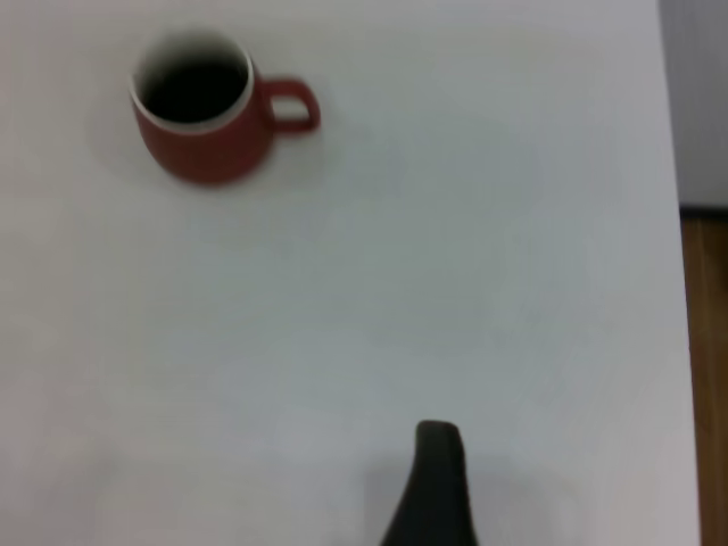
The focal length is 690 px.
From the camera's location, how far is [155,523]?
45.0 centimetres

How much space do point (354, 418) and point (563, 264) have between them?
19.2 centimetres

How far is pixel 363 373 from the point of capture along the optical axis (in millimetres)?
484

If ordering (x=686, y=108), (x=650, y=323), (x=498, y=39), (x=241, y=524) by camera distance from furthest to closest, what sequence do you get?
1. (x=686, y=108)
2. (x=498, y=39)
3. (x=650, y=323)
4. (x=241, y=524)

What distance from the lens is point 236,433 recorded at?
1.536 feet

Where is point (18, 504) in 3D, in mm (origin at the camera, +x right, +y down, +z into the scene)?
(-218, 146, 450)

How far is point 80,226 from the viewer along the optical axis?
0.509m

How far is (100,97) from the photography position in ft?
1.777

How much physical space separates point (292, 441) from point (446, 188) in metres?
0.220

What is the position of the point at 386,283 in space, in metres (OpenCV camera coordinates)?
(0.021, 0.004, 0.504)

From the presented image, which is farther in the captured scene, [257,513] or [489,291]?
[489,291]

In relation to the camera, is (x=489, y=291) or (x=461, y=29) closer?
(x=489, y=291)

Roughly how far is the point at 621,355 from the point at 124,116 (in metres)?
0.411

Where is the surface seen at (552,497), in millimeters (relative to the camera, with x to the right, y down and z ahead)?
(129, 146, 465)

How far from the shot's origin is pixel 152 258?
503 mm

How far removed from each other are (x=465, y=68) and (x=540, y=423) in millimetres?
285

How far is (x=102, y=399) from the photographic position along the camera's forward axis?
47.1 centimetres

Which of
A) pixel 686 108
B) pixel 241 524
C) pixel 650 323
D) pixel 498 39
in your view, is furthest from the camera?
pixel 686 108

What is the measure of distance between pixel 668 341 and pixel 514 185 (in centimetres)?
15.8

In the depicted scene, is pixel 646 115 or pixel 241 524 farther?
pixel 646 115

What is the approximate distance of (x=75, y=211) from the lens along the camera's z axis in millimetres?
512

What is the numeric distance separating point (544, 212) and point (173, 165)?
0.277 meters

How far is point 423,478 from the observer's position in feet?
0.336
